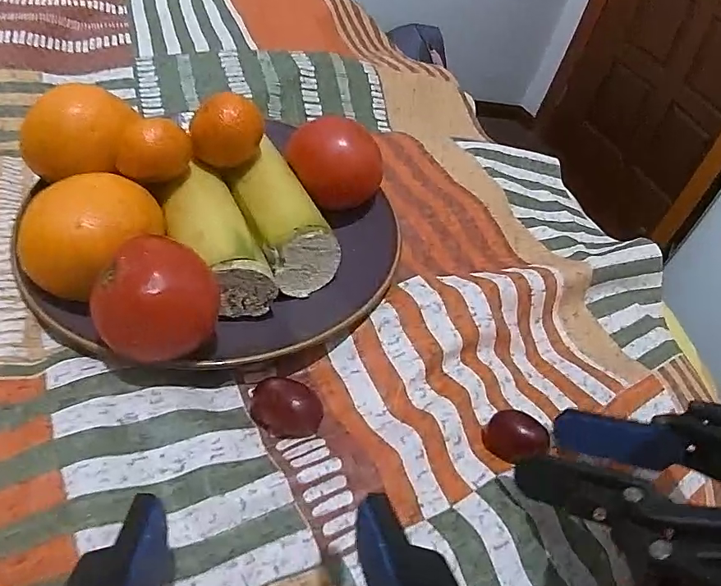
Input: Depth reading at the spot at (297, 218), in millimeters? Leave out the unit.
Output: 217
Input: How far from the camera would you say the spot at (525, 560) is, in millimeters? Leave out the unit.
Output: 160
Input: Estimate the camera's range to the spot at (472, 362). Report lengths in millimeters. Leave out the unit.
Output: 229
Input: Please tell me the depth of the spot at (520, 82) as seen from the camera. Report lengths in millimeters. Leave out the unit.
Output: 2032
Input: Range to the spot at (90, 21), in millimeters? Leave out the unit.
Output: 367
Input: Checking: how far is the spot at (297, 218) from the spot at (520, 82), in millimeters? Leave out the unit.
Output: 2167
